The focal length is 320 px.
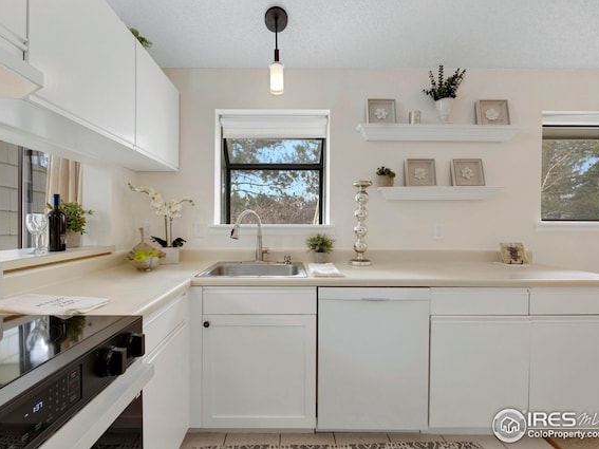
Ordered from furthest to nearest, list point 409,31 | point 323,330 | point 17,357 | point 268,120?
point 268,120 → point 409,31 → point 323,330 → point 17,357

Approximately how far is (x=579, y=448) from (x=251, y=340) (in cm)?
175

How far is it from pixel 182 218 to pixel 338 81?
4.80 feet

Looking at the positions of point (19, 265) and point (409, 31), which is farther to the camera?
point (409, 31)

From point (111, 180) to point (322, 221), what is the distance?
1455 millimetres

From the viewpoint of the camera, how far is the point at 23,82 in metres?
0.82

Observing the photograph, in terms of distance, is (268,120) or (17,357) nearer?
(17,357)

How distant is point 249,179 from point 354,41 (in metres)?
1.17

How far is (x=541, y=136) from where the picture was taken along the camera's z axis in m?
2.36

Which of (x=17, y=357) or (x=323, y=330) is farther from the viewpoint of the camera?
(x=323, y=330)

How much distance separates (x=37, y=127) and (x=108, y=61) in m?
0.39

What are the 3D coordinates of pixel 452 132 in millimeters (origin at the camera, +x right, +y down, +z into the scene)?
(1028, -620, 2231)

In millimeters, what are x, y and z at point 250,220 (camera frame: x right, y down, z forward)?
(-368, -32, 2401)

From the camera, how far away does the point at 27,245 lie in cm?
177

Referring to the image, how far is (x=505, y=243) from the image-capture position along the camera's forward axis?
2.31 m

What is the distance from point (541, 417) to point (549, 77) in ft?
7.12

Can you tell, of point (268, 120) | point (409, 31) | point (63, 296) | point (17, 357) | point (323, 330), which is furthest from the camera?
point (268, 120)

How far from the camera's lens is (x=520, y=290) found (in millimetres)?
1671

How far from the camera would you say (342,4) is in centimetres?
180

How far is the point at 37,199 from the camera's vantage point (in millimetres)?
1852

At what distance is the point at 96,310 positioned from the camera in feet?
3.26

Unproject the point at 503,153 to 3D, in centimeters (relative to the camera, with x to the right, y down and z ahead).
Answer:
(143, -50, 234)

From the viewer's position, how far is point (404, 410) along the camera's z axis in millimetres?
1656
